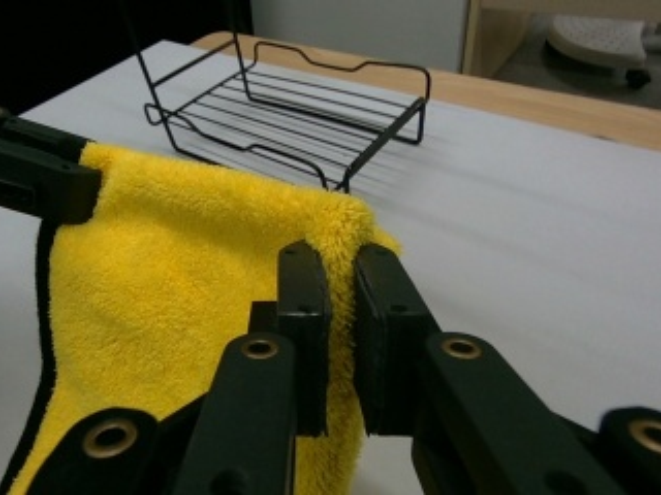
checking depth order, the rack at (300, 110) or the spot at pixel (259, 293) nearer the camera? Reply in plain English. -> Of the rack at (300, 110) and the spot at pixel (259, 293), nearest the camera position is the spot at pixel (259, 293).
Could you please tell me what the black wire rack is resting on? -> The white tabletop
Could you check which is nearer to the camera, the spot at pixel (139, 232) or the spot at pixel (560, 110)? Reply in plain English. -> Comparing how far the spot at pixel (139, 232) and the spot at pixel (560, 110) are from the camera, the nearer is the spot at pixel (139, 232).
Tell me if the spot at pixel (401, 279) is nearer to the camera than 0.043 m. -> no
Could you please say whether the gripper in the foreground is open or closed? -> The gripper is closed on the fabric between its fingers.
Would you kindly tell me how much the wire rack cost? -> Can't tell from the photo
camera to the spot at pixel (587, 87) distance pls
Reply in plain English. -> The z-distance from the camera to the spot at pixel (587, 87) is 1.578 m.
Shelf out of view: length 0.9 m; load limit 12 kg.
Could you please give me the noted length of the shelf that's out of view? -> 0.9 m
